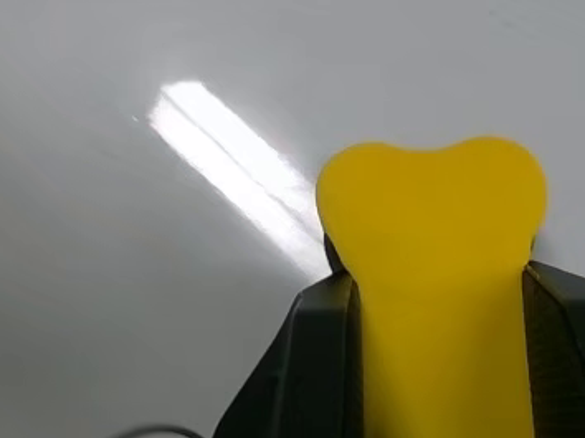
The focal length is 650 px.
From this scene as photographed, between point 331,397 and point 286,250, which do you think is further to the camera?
point 286,250

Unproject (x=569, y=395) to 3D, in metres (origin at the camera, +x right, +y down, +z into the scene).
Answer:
(0.031, 0.020, 0.069)

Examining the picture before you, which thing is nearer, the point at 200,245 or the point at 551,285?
the point at 551,285

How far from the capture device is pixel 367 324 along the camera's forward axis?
9.2 centimetres

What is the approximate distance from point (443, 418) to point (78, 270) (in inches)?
3.00

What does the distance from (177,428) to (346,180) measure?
0.176 ft

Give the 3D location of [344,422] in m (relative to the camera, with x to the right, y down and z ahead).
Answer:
(0.005, 0.021, 0.066)

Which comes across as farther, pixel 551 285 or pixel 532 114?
pixel 532 114

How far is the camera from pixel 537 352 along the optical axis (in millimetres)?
83

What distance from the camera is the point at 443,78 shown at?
13.3 centimetres

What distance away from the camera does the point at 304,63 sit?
0.452 ft

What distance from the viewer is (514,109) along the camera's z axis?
0.129 metres

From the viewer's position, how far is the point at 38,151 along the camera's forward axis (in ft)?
0.454

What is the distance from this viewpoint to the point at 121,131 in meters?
0.138

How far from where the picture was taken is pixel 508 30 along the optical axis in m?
0.134

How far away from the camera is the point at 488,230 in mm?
96

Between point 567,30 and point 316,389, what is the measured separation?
0.102 meters

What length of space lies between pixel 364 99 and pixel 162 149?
42mm

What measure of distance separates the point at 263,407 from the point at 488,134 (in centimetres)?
8.2

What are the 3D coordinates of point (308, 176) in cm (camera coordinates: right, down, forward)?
(0.3, -0.8, 13.0)
